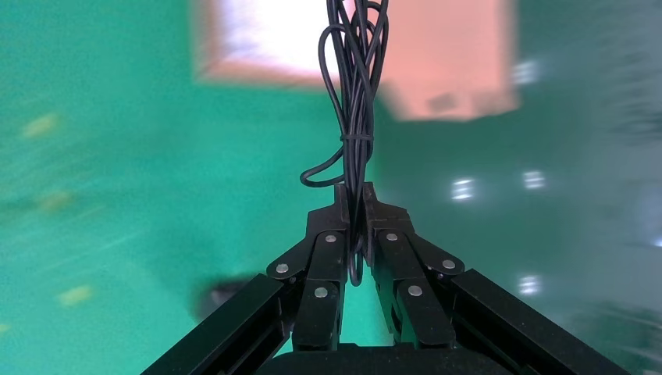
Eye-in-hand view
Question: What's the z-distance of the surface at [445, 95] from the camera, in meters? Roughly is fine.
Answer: 0.43 meters

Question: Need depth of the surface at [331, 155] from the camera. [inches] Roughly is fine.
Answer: 16 inches

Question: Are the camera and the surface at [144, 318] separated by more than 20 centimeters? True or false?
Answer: true

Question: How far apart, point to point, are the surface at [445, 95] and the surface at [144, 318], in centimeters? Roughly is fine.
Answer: 41 centimeters

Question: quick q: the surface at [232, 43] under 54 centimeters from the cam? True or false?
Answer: true

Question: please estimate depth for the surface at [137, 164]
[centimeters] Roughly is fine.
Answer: 30 centimeters

